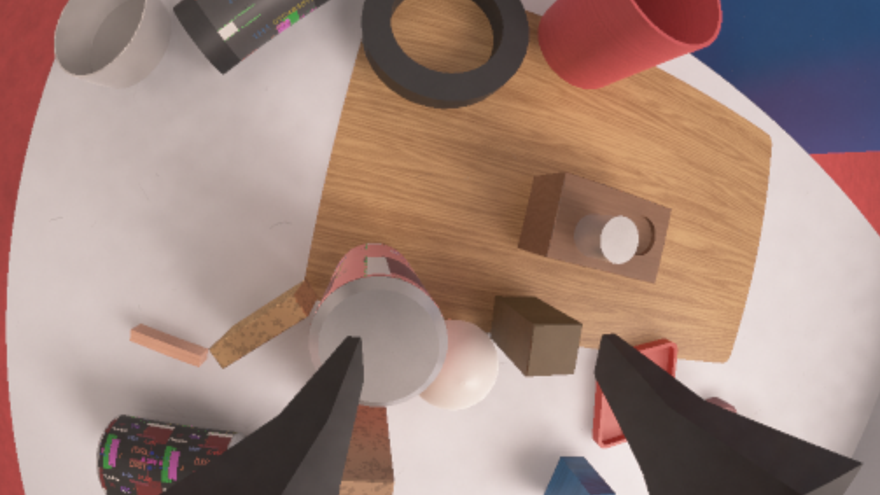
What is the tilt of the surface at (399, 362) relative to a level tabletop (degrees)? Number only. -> 0
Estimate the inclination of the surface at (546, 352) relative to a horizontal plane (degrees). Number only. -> 0
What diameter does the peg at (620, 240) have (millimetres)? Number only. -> 27
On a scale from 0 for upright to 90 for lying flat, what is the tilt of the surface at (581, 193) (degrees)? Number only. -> 90
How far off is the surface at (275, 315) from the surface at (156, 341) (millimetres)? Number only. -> 114
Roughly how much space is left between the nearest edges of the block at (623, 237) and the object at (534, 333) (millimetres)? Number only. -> 32
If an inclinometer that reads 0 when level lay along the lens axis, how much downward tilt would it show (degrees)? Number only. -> 78
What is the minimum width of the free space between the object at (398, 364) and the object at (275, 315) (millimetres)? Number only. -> 13
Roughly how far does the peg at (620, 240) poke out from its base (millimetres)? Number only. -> 31
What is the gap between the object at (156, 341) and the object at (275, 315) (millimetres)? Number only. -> 29
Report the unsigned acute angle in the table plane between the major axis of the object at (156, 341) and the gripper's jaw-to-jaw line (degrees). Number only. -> 17
